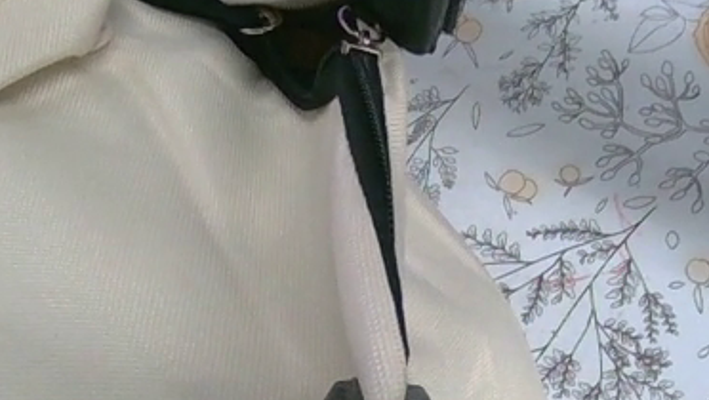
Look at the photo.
the spot at (96, 60) depth from viewpoint - 211 millimeters
depth order the spot at (458, 138) vs the spot at (60, 50) - farther - The spot at (458, 138)
distance between the spot at (155, 58) and the spot at (298, 320) - 81 millimeters
depth to the spot at (284, 216) - 197 millimeters
further back: the spot at (298, 320) or the spot at (155, 58) - The spot at (155, 58)
the spot at (159, 242) camera distance - 189 millimeters
